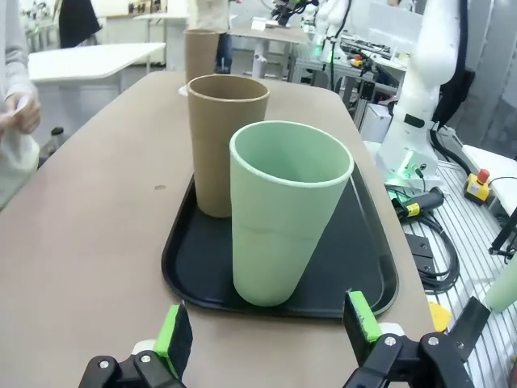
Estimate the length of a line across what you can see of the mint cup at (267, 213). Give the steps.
Real size ~ 7.1 cm
Edge pixels: (232, 214), (332, 212)
Size in the image = sqrt((332 - 232)**2 + (214 - 212)**2) = 100 px
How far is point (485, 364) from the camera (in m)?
0.341
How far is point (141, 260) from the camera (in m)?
0.301
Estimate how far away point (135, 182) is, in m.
0.403
